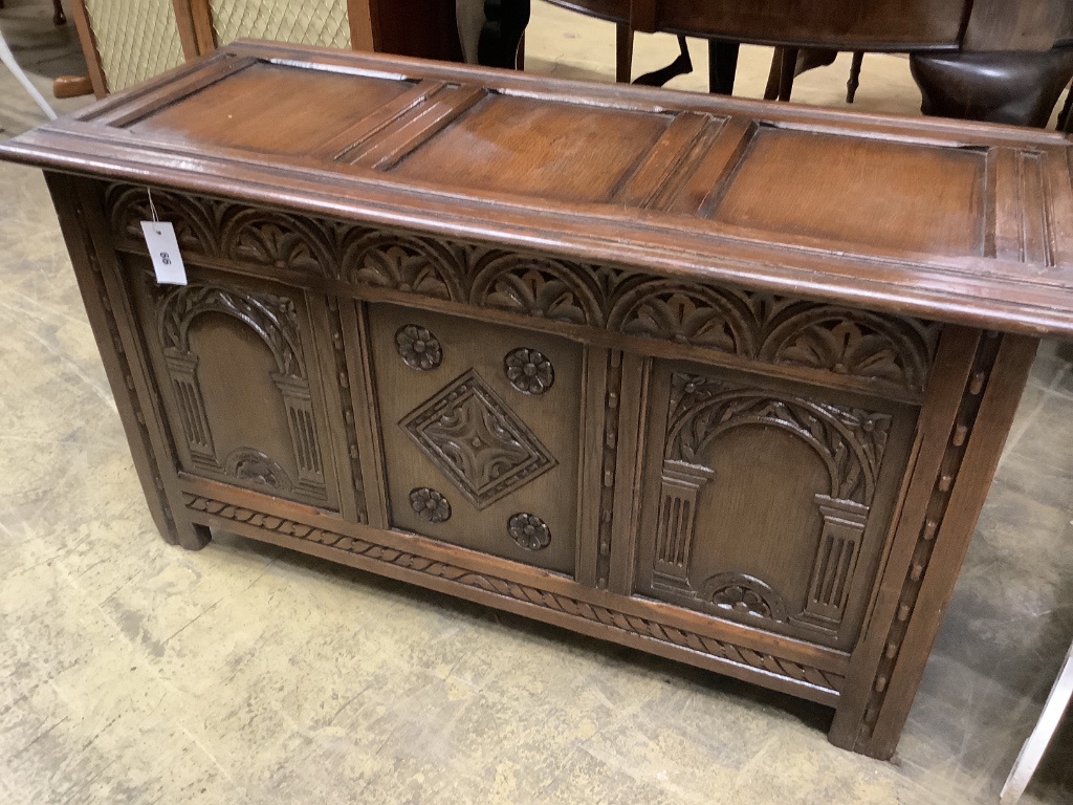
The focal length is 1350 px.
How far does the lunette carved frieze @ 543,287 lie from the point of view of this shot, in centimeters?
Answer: Depth: 146.9 centimeters.
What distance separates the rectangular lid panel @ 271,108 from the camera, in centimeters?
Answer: That's 168.9 centimeters.
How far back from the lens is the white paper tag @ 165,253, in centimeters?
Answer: About 162.4 centimeters.
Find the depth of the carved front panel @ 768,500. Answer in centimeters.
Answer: Somewhere near 152.2 centimeters.
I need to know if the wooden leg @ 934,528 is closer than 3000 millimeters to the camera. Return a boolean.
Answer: true
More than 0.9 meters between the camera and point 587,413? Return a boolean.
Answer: true
